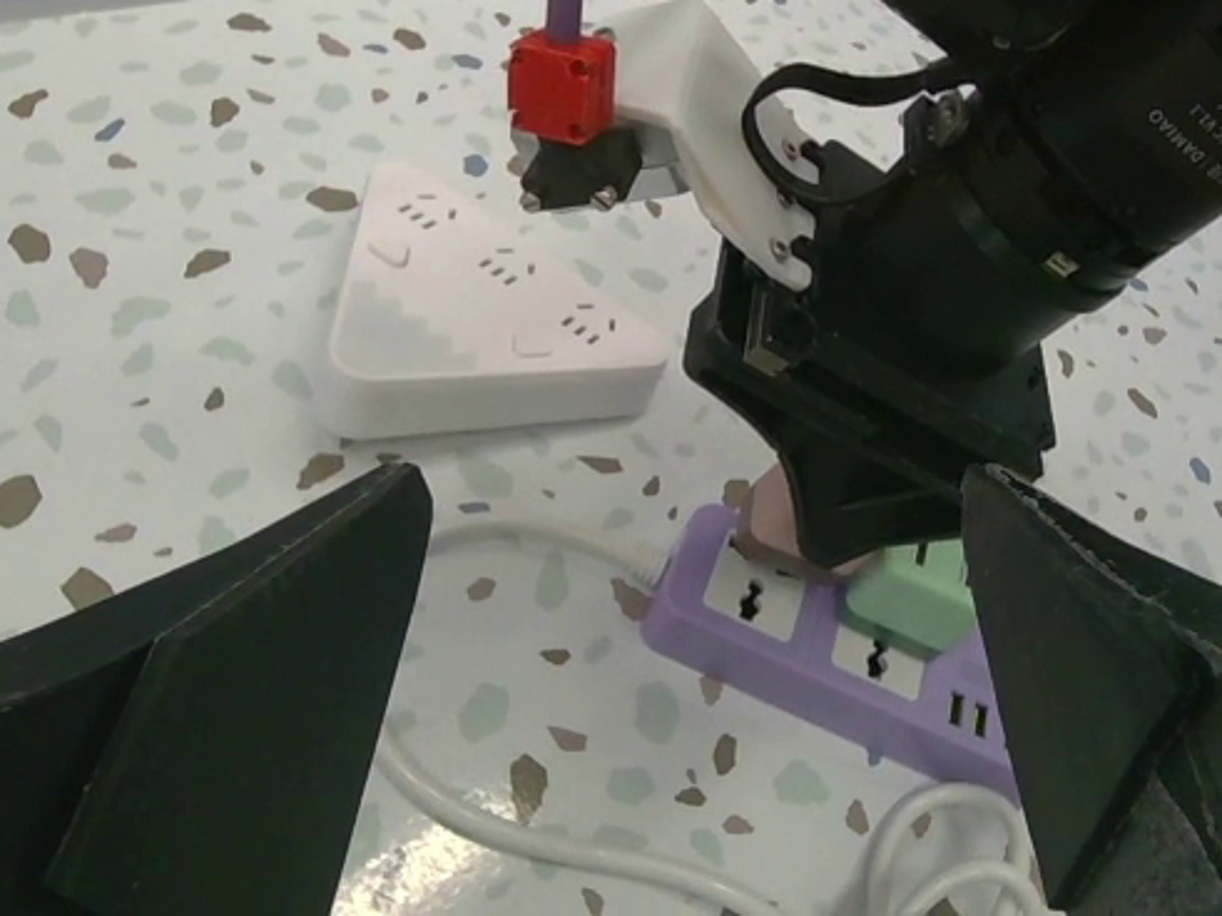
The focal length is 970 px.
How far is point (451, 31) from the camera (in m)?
0.53
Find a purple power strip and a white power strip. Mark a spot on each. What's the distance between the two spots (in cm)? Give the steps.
Purple power strip: pixel (946, 735), depth ~ 33.1 cm
White power strip: pixel (461, 332), depth ~ 35.6 cm
Offset in the image plane ~ 22.1 cm
Depth offset = 35.6 - 33.1 = 2.5 cm
Straight-line distance = sqrt(offset in the image plane**2 + depth offset**2) = sqrt(22.1**2 + 2.5**2) = 22.2 cm
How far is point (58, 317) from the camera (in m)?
0.35
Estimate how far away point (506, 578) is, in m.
0.35
